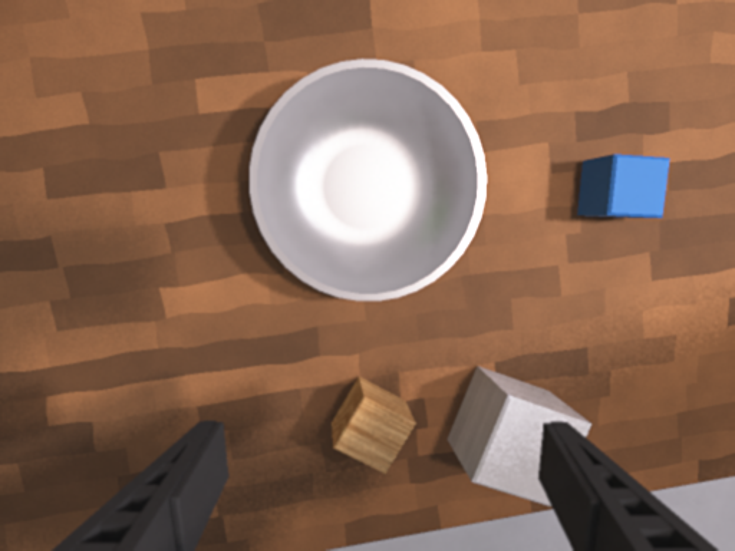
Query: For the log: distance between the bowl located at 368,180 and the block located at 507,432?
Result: about 12.6 centimetres
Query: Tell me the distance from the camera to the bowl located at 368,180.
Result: about 21.4 centimetres
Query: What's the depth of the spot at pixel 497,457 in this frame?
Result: about 19.8 centimetres
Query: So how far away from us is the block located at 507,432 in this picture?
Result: about 19.7 centimetres
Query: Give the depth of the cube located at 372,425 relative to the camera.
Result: about 20.5 centimetres
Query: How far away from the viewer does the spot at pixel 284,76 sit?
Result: about 20.8 centimetres
